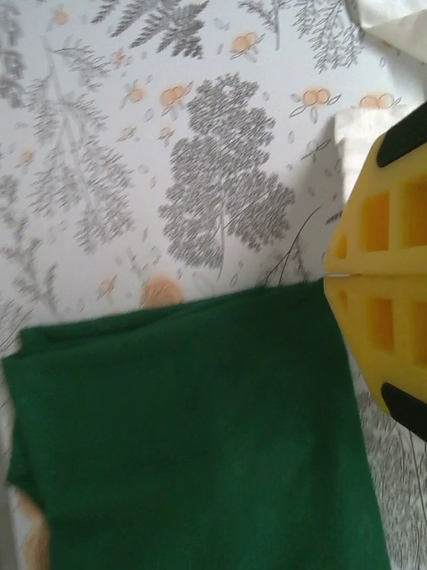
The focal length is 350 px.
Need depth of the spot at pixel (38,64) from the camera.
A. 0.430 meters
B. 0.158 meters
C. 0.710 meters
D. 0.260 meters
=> D
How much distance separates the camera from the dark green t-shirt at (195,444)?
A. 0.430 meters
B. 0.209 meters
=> B
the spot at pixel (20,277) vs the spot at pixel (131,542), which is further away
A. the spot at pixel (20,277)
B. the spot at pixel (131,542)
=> A
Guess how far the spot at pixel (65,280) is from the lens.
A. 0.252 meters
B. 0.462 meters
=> A
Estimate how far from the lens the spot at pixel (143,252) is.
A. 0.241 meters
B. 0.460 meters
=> A
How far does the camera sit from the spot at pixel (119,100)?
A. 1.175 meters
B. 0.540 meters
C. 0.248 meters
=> C
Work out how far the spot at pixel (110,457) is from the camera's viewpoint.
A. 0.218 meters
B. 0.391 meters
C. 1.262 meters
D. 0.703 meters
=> A
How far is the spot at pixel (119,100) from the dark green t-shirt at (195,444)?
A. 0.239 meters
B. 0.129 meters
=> A
